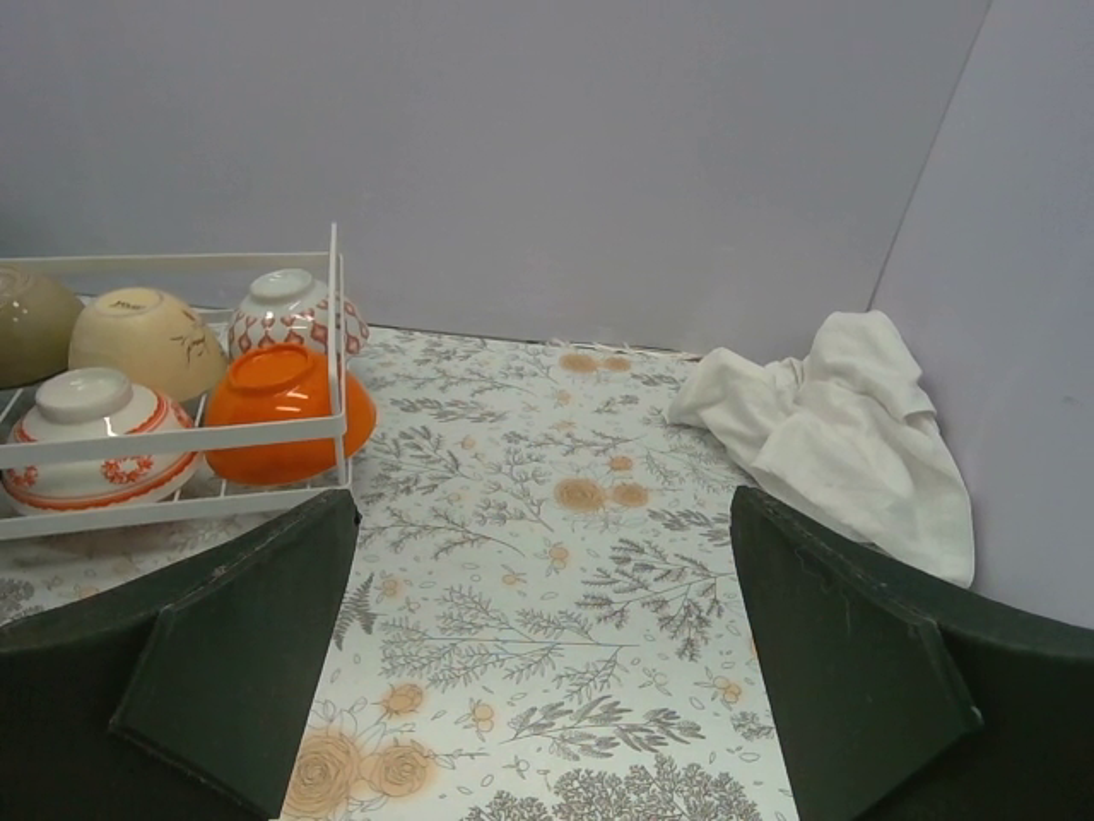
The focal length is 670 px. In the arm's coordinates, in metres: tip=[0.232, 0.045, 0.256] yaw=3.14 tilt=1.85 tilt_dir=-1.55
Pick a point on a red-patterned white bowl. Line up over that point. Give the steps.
Red-patterned white bowl: pixel (89, 402)
Spot straight below the gripper: below the picture
Error right in the picture ~ -0.263 m
Error up in the picture ~ 0.219 m
Picture right, in the arm's axes = (cos(yaw), sin(yaw)) = (cos(3.14), sin(3.14)) = (-1.000, 0.002)
Picture up, in the arm's axes = (-sin(yaw), cos(yaw)) = (-0.002, -1.000)
Move = error right * picture right + error up * picture up = -0.263 * (-1.000, 0.002) + 0.219 * (-0.002, -1.000) = (0.263, -0.220) m
New position = tip + move = (0.232, 0.045) + (0.263, -0.220) = (0.495, -0.175) m
Distance to move = sqrt(0.263**2 + (-0.220)**2) = 0.343 m
Lined up already (within 0.02 m)? 0.343 >= 0.02, so no
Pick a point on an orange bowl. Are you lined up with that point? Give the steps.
Orange bowl: pixel (276, 383)
Spot straight below the gripper: below the picture
Error right in the picture ~ -0.162 m
Error up in the picture ~ 0.250 m
Picture right, in the arm's axes = (cos(yaw), sin(yaw)) = (cos(3.14), sin(3.14)) = (-1.000, 0.002)
Picture up, in the arm's axes = (-sin(yaw), cos(yaw)) = (-0.002, -1.000)
Move = error right * picture right + error up * picture up = -0.162 * (-1.000, 0.002) + 0.250 * (-0.002, -1.000) = (0.162, -0.250) m
New position = tip + move = (0.232, 0.045) + (0.162, -0.250) = (0.394, -0.205) m
Distance to move = sqrt(0.162**2 + (-0.250)**2) = 0.298 m
Lined up (within 0.02 m)? 0.298 >= 0.02, so no
